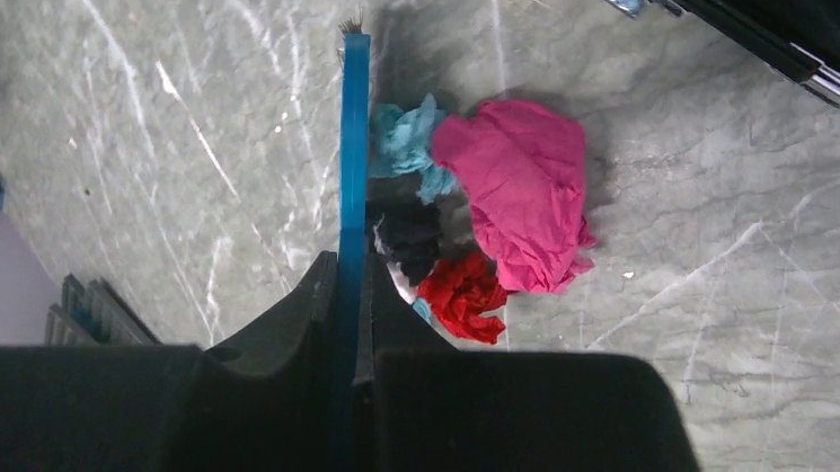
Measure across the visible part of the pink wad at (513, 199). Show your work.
Physical size ≈ 4.4 cm
Endpoints: (472, 222), (583, 163)
Size in the image = √((583 - 472)² + (222 - 163)²) = 126 px
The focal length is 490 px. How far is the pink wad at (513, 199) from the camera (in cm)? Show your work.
Distance from the camera = focal length × physical size / size in the image = 490 × 4.4 / 126 = 17.1 cm
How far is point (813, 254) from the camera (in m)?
0.15
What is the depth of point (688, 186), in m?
0.16
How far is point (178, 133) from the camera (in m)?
0.32
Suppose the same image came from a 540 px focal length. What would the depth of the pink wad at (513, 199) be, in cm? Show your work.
Distance from the camera = focal length × physical size / size in the image = 540 × 4.4 / 126 = 18.9 cm
